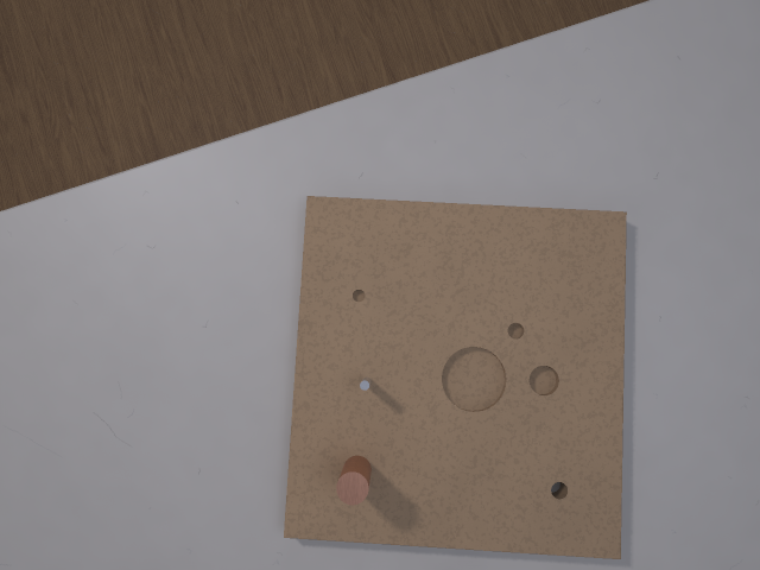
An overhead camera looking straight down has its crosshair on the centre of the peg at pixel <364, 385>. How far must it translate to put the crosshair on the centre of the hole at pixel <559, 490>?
13 cm
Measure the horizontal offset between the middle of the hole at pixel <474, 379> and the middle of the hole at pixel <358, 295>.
9 cm
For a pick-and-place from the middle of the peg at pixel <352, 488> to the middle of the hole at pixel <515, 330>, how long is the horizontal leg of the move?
13 cm
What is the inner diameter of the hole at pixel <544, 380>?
2 cm
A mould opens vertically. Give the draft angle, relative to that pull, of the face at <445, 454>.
90°
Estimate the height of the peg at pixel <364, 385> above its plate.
3 cm
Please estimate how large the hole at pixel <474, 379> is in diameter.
4 cm
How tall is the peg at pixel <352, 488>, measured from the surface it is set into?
4 cm
